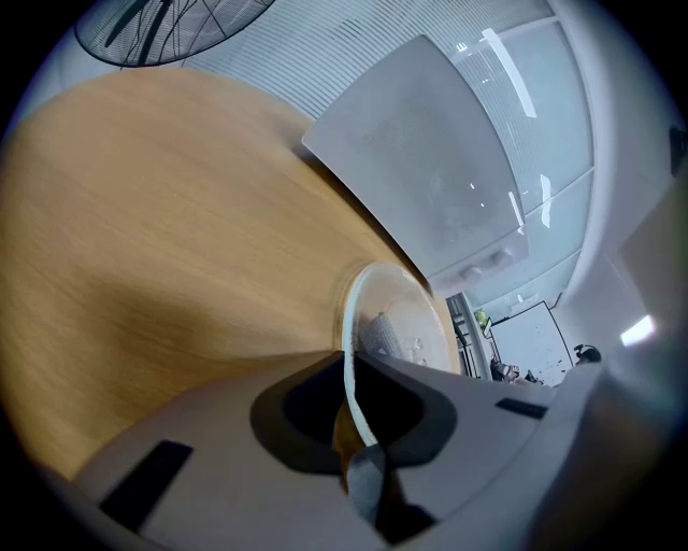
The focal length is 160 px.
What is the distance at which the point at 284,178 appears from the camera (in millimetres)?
171

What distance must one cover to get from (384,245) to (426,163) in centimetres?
15.4

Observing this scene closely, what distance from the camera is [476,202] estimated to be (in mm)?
216

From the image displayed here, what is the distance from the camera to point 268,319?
94 mm

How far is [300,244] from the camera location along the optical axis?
0.143 meters

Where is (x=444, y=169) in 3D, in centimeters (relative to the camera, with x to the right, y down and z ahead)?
(14.9, -16.0, 19.7)

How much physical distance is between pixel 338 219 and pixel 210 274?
170mm

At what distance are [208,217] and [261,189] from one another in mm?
66

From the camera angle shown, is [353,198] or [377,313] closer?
[377,313]

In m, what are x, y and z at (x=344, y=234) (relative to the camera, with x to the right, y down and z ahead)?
(-0.001, -0.054, 0.208)

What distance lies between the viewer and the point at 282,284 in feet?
0.368

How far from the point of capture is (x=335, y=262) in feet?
0.550

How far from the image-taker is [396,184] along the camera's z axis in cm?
22.7

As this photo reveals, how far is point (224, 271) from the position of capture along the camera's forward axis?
0.086 meters

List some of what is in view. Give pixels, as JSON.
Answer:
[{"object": "glass turntable plate", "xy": [400, 315]}]

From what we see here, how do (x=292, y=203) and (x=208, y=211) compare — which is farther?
(x=292, y=203)

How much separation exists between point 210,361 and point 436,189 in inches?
12.54
